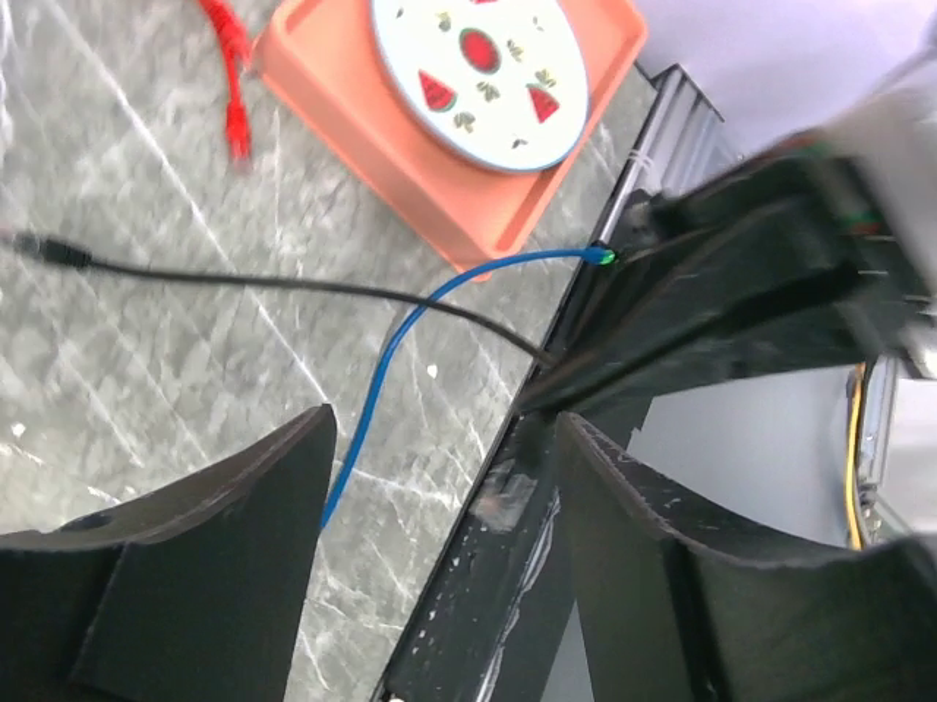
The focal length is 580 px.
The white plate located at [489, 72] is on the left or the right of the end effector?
Looks like right.
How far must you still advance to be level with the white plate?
0.388 m or so.
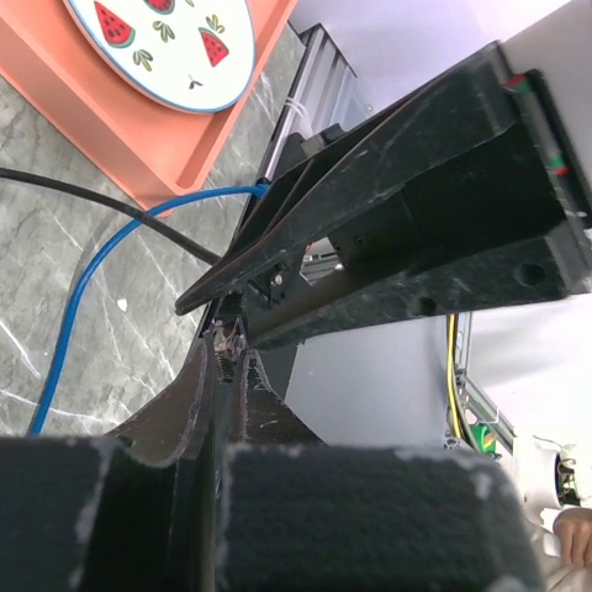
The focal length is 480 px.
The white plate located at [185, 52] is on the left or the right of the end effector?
Looks like left.
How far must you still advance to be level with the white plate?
0.343 m or so.
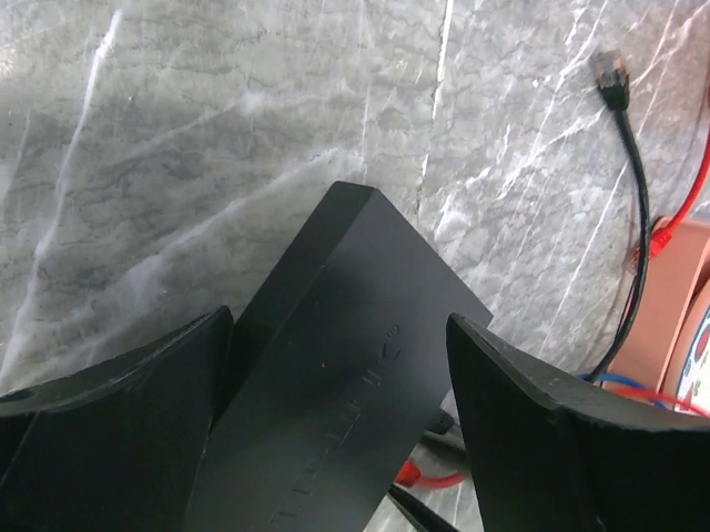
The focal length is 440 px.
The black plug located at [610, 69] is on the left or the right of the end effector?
Looks like right.
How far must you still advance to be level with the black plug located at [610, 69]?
0.178 m or so.
